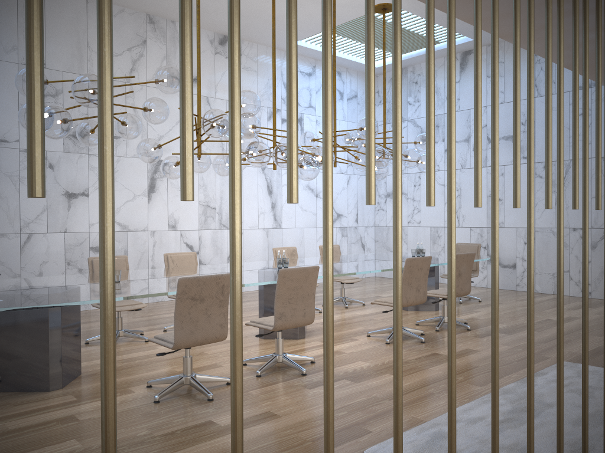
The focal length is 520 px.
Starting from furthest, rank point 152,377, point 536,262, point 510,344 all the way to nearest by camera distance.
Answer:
point 536,262, point 510,344, point 152,377

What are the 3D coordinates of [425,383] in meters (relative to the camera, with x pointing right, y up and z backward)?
(1.07, -1.37, -4.57)

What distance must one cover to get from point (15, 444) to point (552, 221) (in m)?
9.31

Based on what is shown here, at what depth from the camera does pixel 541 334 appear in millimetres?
6440

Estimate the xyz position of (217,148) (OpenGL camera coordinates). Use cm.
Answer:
(-162, 148, -998)

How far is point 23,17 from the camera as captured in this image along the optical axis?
7733 millimetres

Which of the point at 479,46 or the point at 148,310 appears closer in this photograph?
the point at 479,46

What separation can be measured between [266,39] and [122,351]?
6950 millimetres

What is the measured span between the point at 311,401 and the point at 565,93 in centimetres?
822

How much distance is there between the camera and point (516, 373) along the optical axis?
4847 mm

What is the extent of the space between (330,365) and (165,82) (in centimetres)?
459

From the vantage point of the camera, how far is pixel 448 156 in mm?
1444

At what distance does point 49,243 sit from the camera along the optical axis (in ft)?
26.2

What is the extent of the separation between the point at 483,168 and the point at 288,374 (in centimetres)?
761

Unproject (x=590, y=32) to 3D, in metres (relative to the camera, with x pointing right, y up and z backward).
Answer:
(1.65, 1.11, -3.01)

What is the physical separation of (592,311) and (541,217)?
2.47 meters

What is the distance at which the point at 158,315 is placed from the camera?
786cm

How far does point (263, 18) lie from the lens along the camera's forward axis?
9.26m

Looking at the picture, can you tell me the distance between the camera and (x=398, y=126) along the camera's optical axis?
4.19 ft

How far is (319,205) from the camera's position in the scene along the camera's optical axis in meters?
11.8

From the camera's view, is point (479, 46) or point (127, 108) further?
point (127, 108)

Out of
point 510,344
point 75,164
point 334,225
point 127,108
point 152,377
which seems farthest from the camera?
point 334,225

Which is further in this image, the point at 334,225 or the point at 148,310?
the point at 334,225
